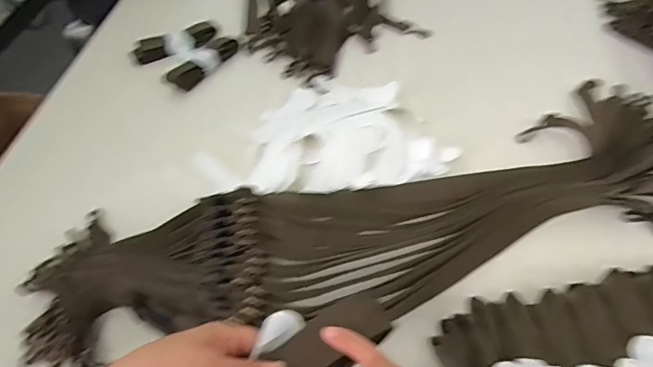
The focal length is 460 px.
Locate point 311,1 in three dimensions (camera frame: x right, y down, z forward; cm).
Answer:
(-3.4, -41.7, 104.4)

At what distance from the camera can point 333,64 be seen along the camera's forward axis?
966 mm

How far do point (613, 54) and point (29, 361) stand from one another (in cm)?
115.6

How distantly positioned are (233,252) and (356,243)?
18.1 cm

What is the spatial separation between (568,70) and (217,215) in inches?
29.79

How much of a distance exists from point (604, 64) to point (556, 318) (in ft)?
2.103

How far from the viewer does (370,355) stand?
1.026 ft

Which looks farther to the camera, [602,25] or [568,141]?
[602,25]

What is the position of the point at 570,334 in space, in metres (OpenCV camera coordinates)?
(0.278, 0.172, 0.516)

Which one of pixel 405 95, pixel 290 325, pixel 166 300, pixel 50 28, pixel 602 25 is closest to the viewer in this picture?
pixel 290 325

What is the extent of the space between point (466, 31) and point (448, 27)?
41 mm

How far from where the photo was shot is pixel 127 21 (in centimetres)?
113.2

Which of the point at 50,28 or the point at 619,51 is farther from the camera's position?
the point at 50,28

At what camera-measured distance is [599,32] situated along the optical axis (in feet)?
3.254

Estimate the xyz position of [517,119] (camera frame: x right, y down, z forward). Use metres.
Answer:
(0.356, -0.119, 0.847)

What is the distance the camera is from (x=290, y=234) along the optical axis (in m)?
0.671

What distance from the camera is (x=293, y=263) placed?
65.3cm

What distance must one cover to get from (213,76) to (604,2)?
0.910m

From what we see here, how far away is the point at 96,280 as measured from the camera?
0.639m

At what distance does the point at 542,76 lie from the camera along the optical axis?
925 mm

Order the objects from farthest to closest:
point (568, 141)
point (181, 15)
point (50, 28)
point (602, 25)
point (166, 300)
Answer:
1. point (50, 28)
2. point (181, 15)
3. point (602, 25)
4. point (568, 141)
5. point (166, 300)

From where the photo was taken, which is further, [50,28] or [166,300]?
[50,28]

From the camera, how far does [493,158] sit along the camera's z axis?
0.777 m
